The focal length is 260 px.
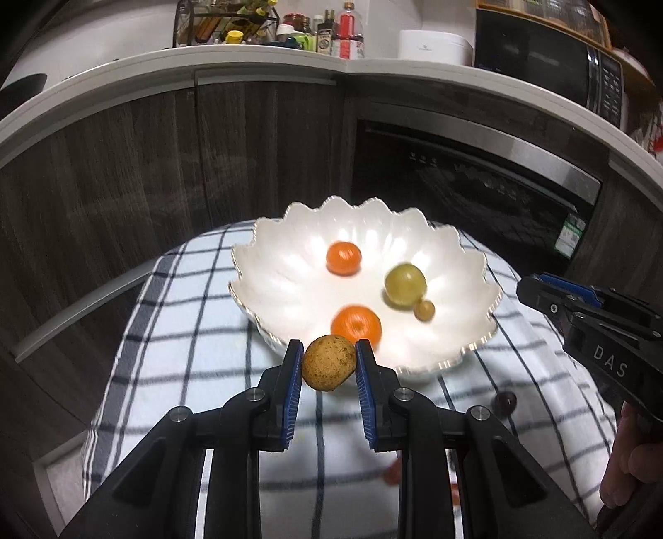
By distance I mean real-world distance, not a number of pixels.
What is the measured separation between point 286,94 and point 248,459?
0.597 metres

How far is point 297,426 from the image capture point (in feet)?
0.596

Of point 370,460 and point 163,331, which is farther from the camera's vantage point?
point 163,331

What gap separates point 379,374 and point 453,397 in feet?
0.550

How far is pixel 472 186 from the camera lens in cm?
44.9

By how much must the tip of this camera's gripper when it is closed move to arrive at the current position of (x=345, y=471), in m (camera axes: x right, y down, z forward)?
(0.013, 0.108, 0.022)

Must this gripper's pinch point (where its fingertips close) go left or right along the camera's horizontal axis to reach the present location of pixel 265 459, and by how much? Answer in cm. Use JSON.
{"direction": "left", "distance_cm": 4.7}

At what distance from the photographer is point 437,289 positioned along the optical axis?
304mm

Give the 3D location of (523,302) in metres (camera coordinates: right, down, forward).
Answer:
(0.131, 0.014, 0.134)

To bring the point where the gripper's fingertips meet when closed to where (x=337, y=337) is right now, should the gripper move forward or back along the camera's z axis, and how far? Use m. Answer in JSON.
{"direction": "back", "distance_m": 0.018}

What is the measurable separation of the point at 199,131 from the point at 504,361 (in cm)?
57.8

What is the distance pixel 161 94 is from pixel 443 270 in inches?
20.58

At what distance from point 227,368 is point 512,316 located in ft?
1.137

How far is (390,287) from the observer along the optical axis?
268mm

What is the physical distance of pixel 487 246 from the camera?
0.488 m

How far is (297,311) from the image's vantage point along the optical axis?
27.1cm

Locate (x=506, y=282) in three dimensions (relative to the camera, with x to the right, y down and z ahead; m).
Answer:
(0.279, 0.001, 0.329)

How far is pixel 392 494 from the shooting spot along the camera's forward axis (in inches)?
5.32

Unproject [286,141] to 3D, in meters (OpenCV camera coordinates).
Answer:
(-0.094, -0.317, 0.510)

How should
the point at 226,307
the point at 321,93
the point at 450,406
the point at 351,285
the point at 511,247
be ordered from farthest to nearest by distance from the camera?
the point at 321,93 > the point at 511,247 > the point at 351,285 > the point at 226,307 > the point at 450,406

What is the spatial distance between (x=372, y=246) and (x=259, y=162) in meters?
0.324

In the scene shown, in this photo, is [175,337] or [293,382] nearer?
[293,382]

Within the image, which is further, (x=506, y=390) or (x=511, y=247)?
(x=511, y=247)

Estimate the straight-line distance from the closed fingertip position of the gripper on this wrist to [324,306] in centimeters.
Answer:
15.2

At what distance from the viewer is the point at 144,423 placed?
0.509 feet

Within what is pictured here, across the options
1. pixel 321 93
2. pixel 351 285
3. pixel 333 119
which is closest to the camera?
pixel 351 285

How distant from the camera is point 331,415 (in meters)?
0.191
